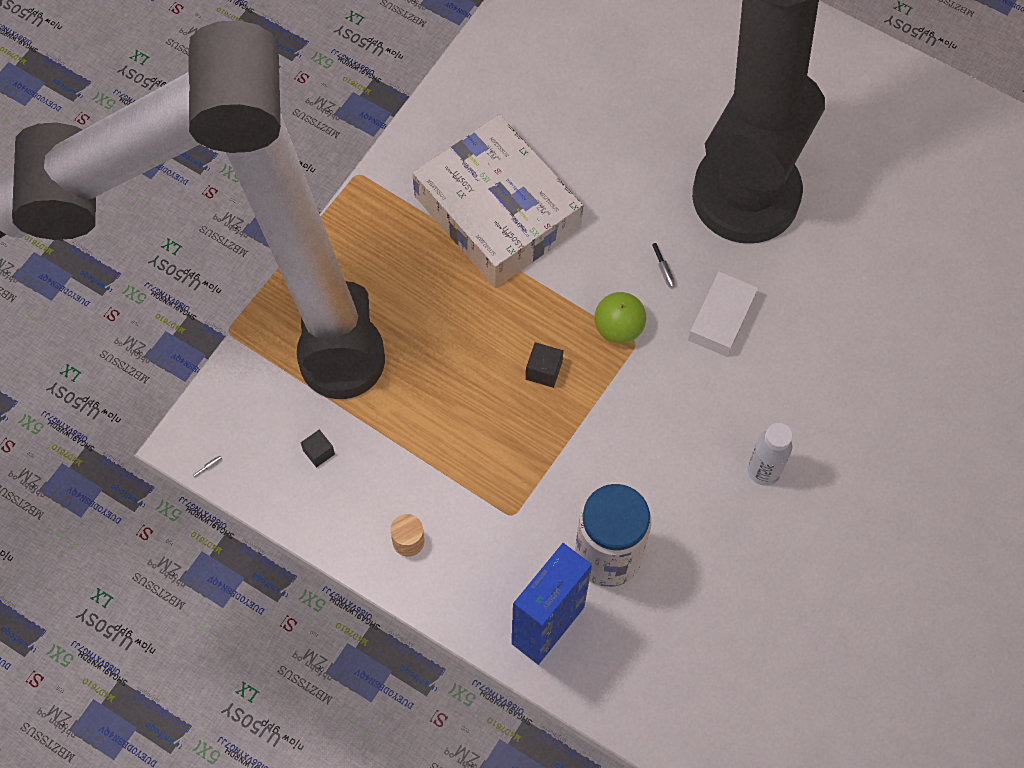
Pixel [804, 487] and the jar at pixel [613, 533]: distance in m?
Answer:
0.31
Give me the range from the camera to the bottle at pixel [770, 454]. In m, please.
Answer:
1.97
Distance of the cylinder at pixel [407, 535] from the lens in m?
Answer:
1.97
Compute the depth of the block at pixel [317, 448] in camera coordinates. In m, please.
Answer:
2.03
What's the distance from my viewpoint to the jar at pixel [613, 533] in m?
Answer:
1.87
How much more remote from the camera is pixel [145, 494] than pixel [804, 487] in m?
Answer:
0.95
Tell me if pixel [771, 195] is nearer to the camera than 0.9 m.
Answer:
no
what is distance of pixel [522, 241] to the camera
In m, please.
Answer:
2.11
